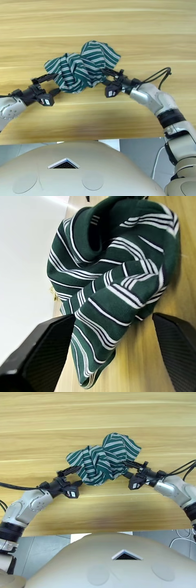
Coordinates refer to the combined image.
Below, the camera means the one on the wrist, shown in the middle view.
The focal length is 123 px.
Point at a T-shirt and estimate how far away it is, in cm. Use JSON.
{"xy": [112, 277], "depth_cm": 11.2}
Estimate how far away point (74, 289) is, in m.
0.15
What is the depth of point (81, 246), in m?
0.13
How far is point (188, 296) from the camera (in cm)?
9.6
